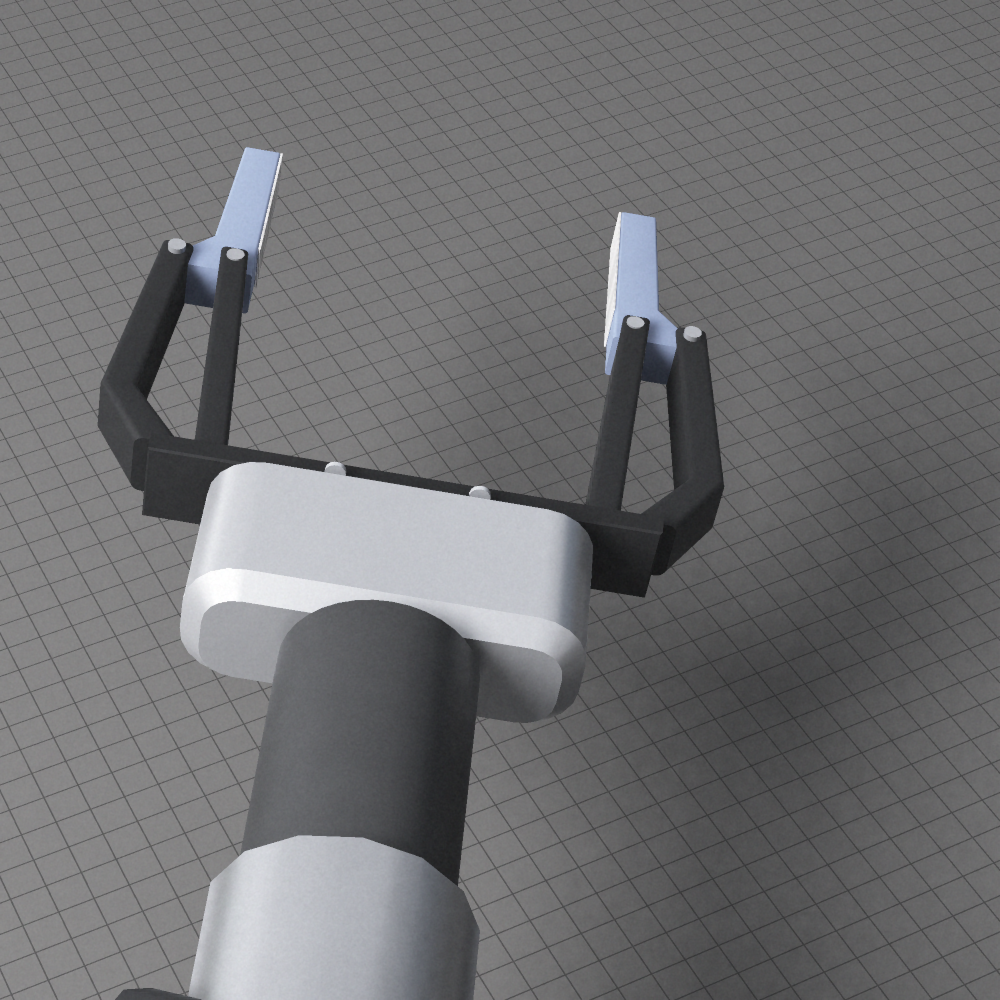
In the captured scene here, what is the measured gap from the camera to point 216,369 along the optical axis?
628mm

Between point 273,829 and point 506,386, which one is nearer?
point 273,829

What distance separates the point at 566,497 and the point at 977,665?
0.131m

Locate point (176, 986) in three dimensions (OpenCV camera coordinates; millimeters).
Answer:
(-79, 119, 634)

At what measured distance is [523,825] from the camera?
26.43 inches

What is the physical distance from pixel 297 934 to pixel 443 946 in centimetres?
3.0

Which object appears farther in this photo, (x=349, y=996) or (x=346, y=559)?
(x=346, y=559)

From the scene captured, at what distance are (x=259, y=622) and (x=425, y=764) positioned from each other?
0.200 ft

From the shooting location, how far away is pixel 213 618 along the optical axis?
573 millimetres

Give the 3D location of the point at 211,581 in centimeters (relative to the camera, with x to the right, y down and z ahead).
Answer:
(-6.3, 1.8, 57.0)

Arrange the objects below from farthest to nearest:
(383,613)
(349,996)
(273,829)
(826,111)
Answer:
(826,111), (383,613), (273,829), (349,996)

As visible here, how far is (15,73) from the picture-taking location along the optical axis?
0.934 m

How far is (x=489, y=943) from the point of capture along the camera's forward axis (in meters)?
0.643

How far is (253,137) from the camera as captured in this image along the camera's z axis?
90.3 centimetres

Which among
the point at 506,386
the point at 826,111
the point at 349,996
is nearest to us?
the point at 349,996

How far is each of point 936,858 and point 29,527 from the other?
0.913 ft

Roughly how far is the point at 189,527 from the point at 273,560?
188mm

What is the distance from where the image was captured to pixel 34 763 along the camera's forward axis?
0.689m

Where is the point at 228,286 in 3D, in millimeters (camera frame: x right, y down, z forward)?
(-68, -54, 652)

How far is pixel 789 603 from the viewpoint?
73.0cm

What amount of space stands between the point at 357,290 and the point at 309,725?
0.322m

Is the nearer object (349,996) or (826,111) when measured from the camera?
(349,996)

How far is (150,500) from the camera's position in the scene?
2.010ft
